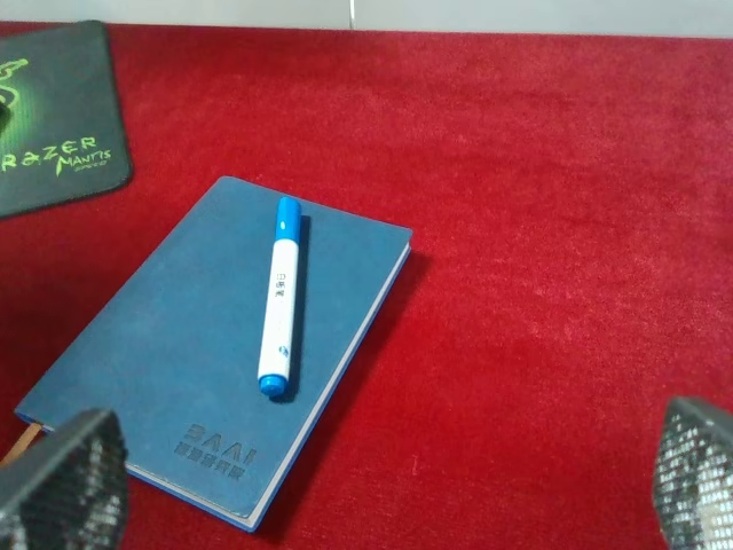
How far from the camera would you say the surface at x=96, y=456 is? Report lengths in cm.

Its depth is about 10.7 centimeters.

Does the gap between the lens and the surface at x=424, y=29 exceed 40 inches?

no

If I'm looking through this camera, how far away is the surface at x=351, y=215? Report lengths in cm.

I'd estimate 47.2 centimeters.

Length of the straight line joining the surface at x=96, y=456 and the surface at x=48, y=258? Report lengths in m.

I'd say 0.418 meters.

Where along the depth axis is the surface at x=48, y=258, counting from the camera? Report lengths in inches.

Close to 19.0 inches.

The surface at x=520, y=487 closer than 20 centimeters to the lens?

no

